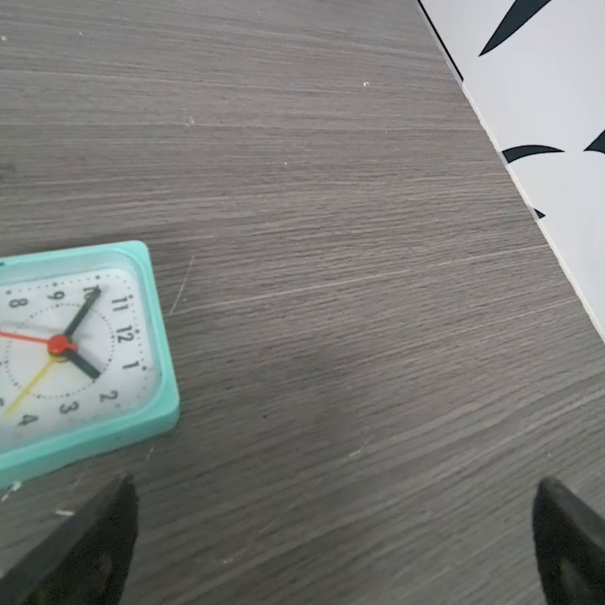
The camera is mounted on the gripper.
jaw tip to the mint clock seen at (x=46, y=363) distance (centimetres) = 9.7
